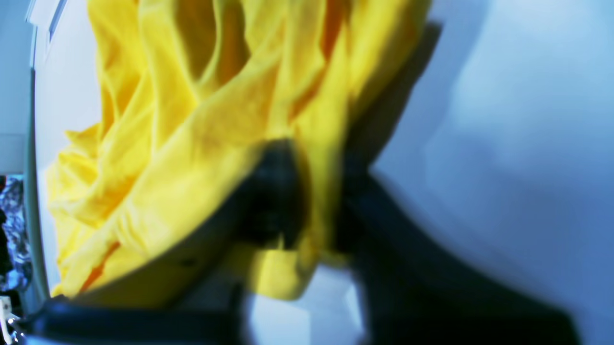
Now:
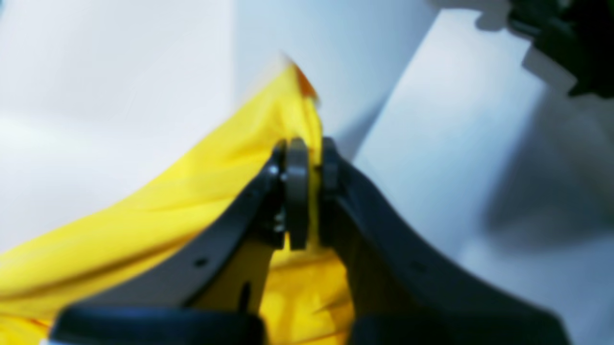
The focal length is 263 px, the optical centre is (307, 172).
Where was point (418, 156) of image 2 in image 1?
out of view
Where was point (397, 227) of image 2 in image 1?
on the gripper
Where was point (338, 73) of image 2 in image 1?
out of view
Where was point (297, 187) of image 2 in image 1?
moved
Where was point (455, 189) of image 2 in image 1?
out of view
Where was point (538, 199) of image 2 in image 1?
out of view
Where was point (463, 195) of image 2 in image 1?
out of view
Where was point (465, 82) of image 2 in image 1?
out of view
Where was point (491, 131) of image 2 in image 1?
out of view
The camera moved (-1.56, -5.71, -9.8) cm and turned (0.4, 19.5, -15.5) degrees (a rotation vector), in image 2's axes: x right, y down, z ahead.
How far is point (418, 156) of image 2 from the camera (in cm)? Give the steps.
Match in image 1: out of view, so can't triangulate
Depth by eye ≈ 20.6 cm
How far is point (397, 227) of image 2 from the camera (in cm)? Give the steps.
Match in image 1: it moves with the camera, so can't triangulate
Depth by eye ≈ 7.0 cm
